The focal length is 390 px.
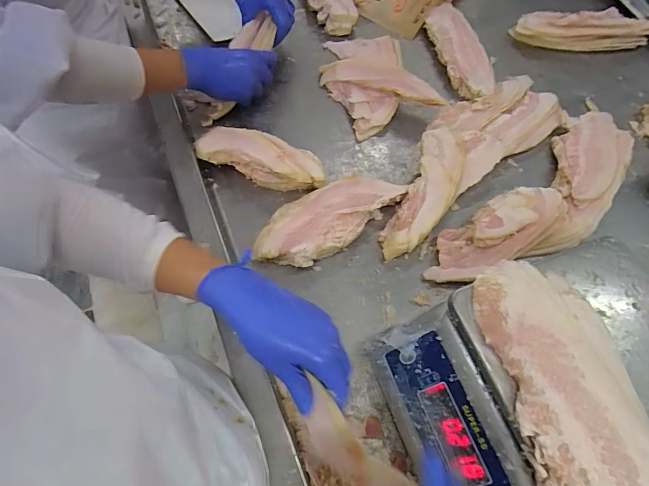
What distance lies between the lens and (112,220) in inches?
12.49

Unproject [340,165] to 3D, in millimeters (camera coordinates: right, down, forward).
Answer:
(23, -113, 575)

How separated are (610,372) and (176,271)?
1.148ft

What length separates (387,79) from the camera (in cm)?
61.1

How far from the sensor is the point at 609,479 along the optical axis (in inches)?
10.54

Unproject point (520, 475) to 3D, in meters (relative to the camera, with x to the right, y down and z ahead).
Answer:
(0.158, 0.187, 0.315)

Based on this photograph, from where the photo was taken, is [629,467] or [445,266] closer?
[629,467]

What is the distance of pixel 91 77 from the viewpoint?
0.43 m

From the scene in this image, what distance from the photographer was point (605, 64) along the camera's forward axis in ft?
2.23

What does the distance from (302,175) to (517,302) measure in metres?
0.30

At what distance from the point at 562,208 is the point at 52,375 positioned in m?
0.55

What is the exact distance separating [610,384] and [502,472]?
111 millimetres

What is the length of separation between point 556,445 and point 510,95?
20.52 inches

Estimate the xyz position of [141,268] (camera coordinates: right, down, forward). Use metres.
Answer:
(-0.148, 0.020, 0.317)

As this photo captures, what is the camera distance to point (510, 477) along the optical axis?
1.046 feet

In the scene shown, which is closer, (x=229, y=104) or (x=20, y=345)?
(x=20, y=345)

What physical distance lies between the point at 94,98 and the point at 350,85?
36.0 cm

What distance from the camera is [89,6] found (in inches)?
20.48

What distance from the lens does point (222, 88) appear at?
1.836 ft

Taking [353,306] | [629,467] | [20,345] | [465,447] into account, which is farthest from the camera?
[353,306]

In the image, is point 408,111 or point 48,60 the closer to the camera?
point 48,60

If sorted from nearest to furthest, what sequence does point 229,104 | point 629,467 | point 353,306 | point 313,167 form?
point 629,467
point 353,306
point 313,167
point 229,104

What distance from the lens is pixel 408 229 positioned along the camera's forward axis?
0.48 m
